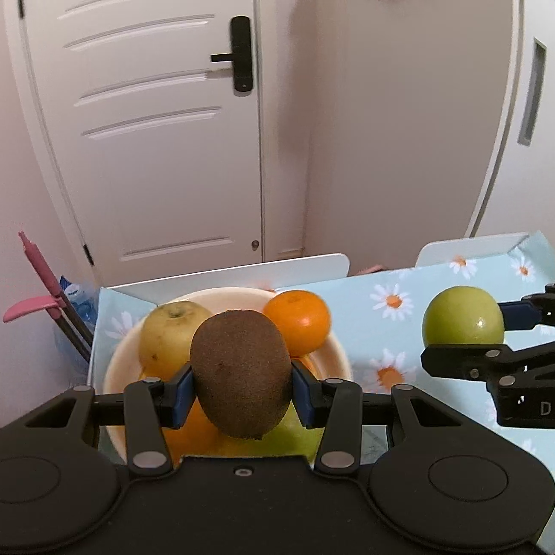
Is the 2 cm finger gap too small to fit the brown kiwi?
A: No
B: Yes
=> B: Yes
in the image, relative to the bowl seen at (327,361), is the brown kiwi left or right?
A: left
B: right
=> A: left
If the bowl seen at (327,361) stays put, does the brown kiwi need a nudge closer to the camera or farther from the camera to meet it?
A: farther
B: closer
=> A: farther
